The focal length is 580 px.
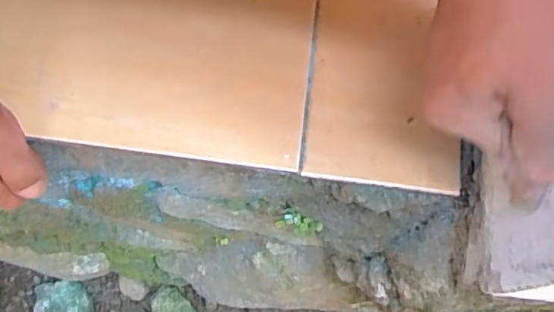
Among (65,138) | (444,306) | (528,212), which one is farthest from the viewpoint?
(444,306)

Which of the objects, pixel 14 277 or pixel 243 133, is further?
pixel 14 277

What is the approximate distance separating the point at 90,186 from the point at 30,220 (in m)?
0.109

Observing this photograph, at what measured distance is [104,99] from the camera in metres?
0.400

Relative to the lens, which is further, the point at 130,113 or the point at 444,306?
the point at 444,306

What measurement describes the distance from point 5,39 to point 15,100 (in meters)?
0.048

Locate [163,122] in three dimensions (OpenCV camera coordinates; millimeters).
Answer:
(-79, -24, 399)

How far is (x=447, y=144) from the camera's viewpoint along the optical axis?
1.365ft

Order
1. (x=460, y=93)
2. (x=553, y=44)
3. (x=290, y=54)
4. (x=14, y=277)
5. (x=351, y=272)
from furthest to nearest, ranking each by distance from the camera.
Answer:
(x=14, y=277) → (x=351, y=272) → (x=290, y=54) → (x=460, y=93) → (x=553, y=44)

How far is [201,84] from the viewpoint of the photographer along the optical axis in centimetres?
41.0

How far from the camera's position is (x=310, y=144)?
40.9 centimetres

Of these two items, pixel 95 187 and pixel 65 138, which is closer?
pixel 65 138

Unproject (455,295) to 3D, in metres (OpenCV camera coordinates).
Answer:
(0.143, 0.113, 0.473)

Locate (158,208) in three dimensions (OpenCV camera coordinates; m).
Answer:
(-0.104, 0.046, 0.498)

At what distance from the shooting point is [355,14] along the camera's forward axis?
17.46 inches

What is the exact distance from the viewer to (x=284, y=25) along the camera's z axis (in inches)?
17.08

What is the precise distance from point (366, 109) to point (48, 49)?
0.233 m

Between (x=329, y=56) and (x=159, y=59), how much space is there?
124 millimetres

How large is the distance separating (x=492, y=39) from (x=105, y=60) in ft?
0.861

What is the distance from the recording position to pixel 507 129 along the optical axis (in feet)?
0.969

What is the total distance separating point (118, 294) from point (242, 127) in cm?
46.3

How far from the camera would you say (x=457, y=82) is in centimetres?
28.1

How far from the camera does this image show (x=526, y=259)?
1.088 ft
